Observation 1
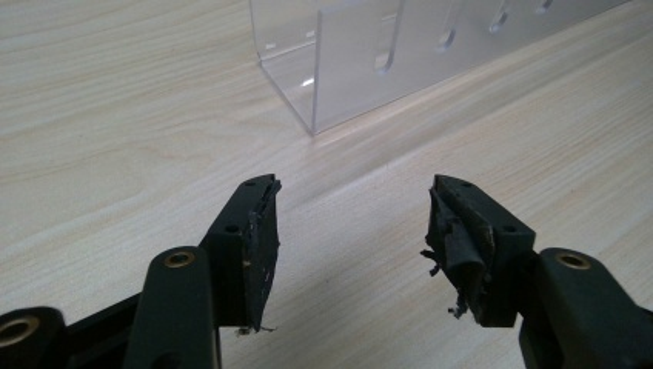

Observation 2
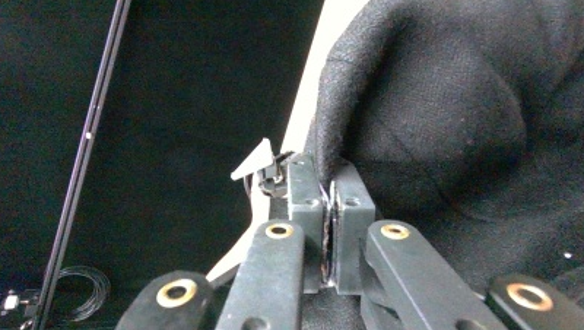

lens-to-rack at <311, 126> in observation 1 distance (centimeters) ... 17.3
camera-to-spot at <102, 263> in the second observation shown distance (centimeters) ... 134.9
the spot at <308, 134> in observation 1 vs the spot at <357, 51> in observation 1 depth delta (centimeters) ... 3.2
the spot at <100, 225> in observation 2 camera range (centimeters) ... 129.8
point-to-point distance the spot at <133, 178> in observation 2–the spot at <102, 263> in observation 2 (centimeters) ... 39.8
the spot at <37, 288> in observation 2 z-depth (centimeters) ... 124.0
